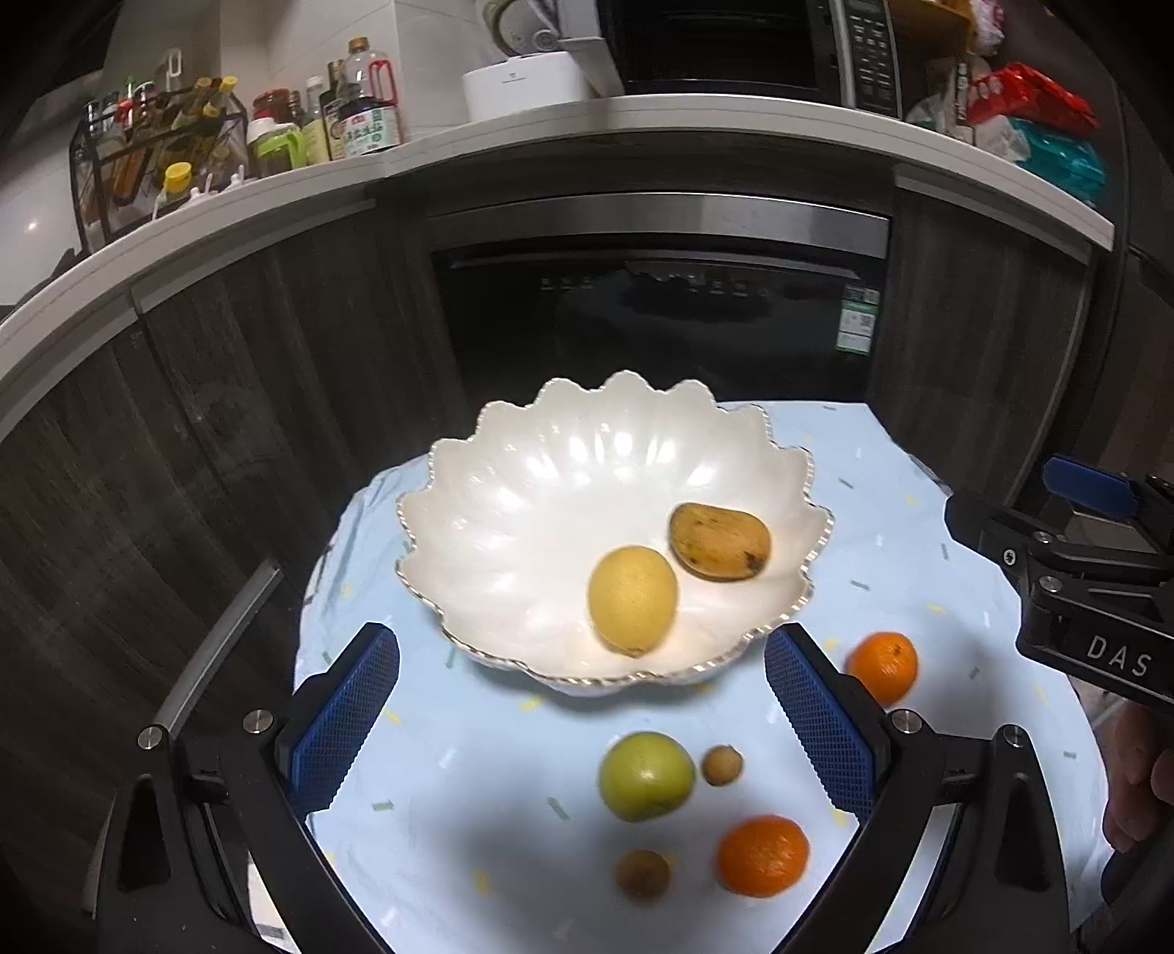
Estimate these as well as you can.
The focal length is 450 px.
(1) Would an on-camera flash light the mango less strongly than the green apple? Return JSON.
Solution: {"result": "yes"}
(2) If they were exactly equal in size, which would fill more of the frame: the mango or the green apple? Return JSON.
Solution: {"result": "the green apple"}
